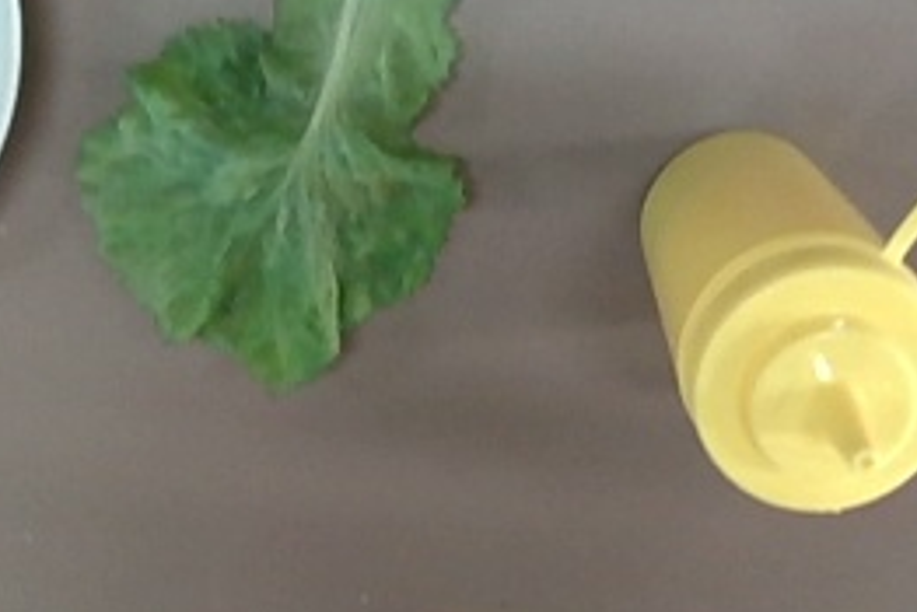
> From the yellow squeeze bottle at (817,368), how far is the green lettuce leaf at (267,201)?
Somewhere around 217 mm.
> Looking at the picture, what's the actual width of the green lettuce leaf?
I'd say 141 mm.
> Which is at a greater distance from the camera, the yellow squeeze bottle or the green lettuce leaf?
The green lettuce leaf lies farther out.
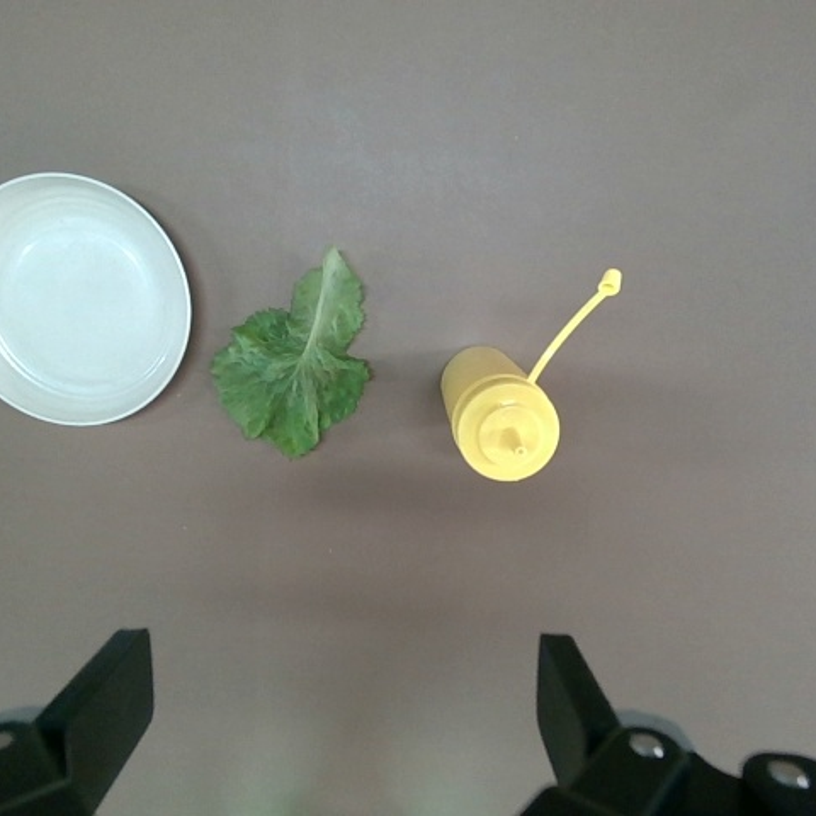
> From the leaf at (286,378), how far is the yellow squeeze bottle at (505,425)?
Somewhere around 219 mm.
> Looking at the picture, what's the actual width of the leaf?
I'd say 140 mm.
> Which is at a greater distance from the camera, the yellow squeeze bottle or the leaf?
The leaf lies farther out.
